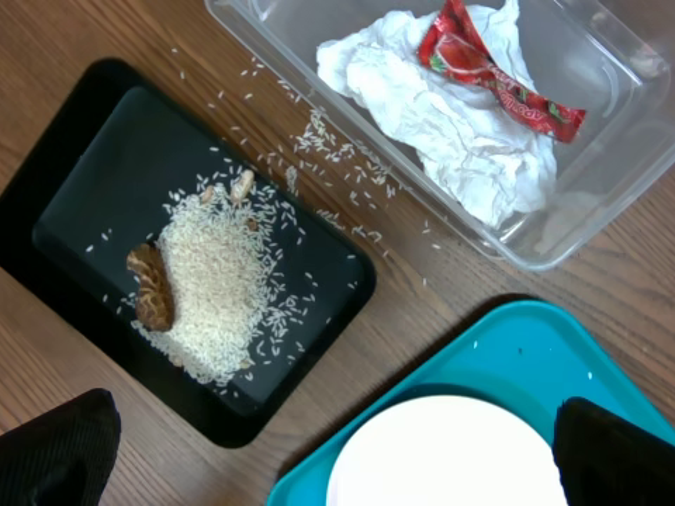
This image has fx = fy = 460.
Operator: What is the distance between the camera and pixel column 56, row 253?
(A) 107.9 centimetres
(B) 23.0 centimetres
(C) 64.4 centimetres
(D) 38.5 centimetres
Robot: D
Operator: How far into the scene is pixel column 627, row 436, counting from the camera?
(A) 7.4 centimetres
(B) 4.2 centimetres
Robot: A
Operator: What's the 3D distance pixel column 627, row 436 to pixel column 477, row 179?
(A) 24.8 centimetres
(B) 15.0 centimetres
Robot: A
